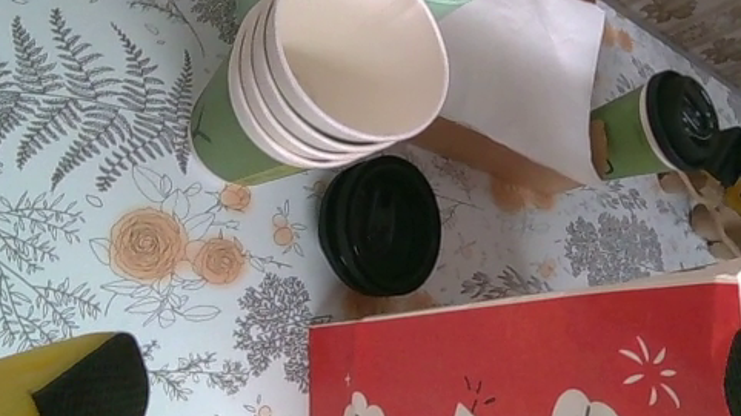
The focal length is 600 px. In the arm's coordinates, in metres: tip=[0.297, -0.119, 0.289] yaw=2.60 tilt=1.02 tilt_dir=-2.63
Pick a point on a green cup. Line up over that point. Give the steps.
Green cup: pixel (661, 126)
Where the gripper would land: (87, 374)
Error right in the picture ≈ 0.363 m
Error up in the picture ≈ 0.184 m
Picture right, in the arm's axes = (cos(yaw), sin(yaw)) = (cos(2.60), sin(2.60)) = (-0.857, 0.516)
Picture up, in the arm's axes = (-sin(yaw), cos(yaw)) = (-0.516, -0.857)
Move = error right × picture right + error up × picture up = 0.363 × (-0.857, 0.516) + 0.184 × (-0.516, -0.857) = (-0.406, 0.030) m
New position = tip + move = (0.297, -0.119) + (-0.406, 0.030) = (-0.109, -0.089) m
Length of the move = √((-0.406)² + 0.030²) = 0.407 m
Lined up before moving (within 0.02 m)? 0.407 ≥ 0.02, so no
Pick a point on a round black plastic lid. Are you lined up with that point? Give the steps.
Round black plastic lid: pixel (378, 214)
Where the gripper would land: (87, 374)
Error right in the picture ≈ 0.153 m
Error up in the picture ≈ 0.099 m
Picture right, in the arm's axes = (cos(yaw), sin(yaw)) = (cos(2.60), sin(2.60)) = (-0.857, 0.516)
Picture up, in the arm's axes = (-sin(yaw), cos(yaw)) = (-0.516, -0.857)
Move = error right × picture right + error up × picture up = 0.153 × (-0.857, 0.516) + 0.099 × (-0.516, -0.857) = (-0.182, -0.006) m
New position = tip + move = (0.297, -0.119) + (-0.182, -0.006) = (0.115, -0.125) m
Length of the move = √((-0.182)² + (-0.006)²) = 0.182 m
Lined up (within 0.02 m)? 0.182 ≥ 0.02, so no
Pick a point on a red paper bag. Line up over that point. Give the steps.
Red paper bag: pixel (580, 399)
Where the gripper would land: (87, 374)
Error right in the picture ≈ 0.126 m
Error up in the picture ≈ -0.011 m
Picture right, in the arm's axes = (cos(yaw), sin(yaw)) = (cos(2.60), sin(2.60)) = (-0.857, 0.516)
Picture up, in the arm's axes = (-sin(yaw), cos(yaw)) = (-0.516, -0.857)
Move = error right × picture right + error up × picture up = 0.126 × (-0.857, 0.516) + (-0.011) × (-0.516, -0.857) = (-0.102, 0.074) m
New position = tip + move = (0.297, -0.119) + (-0.102, 0.074) = (0.195, -0.045) m
Length of the move = √((-0.102)² + 0.074²) = 0.126 m
Lined up before moving (within 0.02 m)? 0.126 ≥ 0.02, so no
